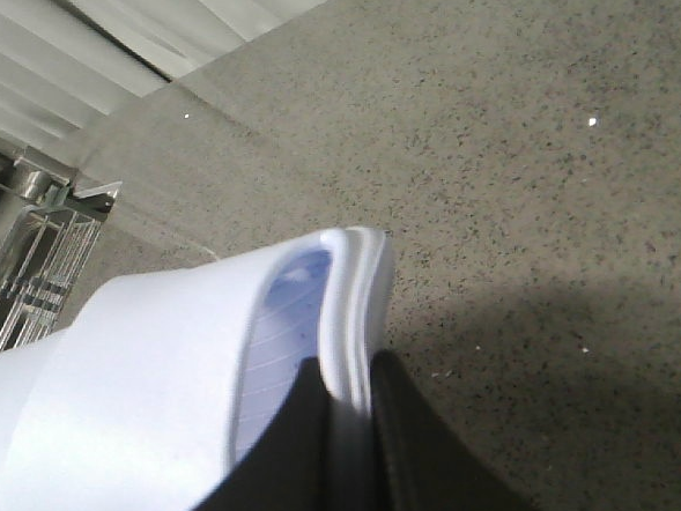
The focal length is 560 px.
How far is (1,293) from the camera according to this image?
112.0 cm

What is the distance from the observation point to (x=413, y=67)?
437 mm

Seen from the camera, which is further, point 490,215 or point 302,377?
point 490,215

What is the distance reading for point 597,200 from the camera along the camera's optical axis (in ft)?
0.902

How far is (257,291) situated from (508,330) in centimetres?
17.6

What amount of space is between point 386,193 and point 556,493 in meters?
0.222

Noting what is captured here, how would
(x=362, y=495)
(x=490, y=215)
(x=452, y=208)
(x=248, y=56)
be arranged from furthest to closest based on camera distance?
1. (x=248, y=56)
2. (x=452, y=208)
3. (x=490, y=215)
4. (x=362, y=495)

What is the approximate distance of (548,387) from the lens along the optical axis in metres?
0.252

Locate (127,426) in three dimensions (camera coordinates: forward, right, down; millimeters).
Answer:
(136, -50, 40)

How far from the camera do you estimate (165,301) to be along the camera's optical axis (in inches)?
6.16

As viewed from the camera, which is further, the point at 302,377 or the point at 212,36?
the point at 212,36

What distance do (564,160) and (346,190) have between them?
0.175 metres

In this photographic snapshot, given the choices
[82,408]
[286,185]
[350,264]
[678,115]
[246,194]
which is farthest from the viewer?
[246,194]

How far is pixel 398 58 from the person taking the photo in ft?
1.502

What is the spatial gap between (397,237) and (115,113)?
0.876 metres

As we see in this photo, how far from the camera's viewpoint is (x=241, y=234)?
0.519 meters

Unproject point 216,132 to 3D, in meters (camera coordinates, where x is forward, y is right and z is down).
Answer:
(0.670, -0.146, -0.145)

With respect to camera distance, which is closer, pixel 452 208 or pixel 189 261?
pixel 452 208

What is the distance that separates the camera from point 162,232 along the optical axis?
0.654 metres

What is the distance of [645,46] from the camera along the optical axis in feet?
0.960

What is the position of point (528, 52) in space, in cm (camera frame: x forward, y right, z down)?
(35.2, 11.8, -12.7)

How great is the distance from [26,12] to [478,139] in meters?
0.773

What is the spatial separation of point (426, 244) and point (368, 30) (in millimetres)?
261
